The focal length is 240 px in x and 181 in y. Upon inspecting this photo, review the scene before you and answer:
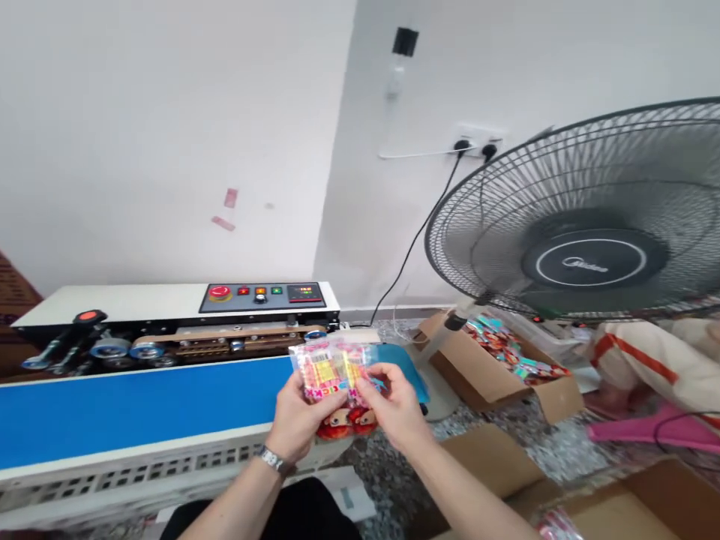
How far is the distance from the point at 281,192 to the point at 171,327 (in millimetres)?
408

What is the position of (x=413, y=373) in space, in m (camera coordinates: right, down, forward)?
(0.105, 0.280, 0.501)

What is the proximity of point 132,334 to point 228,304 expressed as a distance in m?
0.17

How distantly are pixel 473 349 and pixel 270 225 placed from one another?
0.75 m

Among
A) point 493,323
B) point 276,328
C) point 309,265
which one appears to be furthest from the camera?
point 493,323

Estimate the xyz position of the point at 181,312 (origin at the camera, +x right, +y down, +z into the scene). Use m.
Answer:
(-0.345, 0.110, 0.417)

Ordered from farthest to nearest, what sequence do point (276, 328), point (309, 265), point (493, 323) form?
point (493, 323) > point (309, 265) > point (276, 328)

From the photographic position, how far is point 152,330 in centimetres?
39.8

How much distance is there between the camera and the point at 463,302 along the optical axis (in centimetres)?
67.6

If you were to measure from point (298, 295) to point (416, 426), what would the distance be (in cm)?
35.0

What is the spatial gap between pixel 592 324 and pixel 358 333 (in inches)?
41.39

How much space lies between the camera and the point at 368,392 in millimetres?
322

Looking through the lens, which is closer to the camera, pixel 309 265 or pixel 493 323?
pixel 309 265

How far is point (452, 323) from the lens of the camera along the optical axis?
747 mm

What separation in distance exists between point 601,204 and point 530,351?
2.796ft

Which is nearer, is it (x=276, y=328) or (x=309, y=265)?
(x=276, y=328)

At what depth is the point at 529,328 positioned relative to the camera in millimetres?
1066

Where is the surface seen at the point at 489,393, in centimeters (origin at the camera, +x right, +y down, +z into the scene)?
(37.5, 48.5, 75.6)

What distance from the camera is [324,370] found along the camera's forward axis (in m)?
0.33

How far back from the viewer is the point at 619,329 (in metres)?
0.92

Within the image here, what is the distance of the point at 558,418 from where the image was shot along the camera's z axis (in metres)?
0.80

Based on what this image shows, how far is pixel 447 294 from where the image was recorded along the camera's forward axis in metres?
1.13
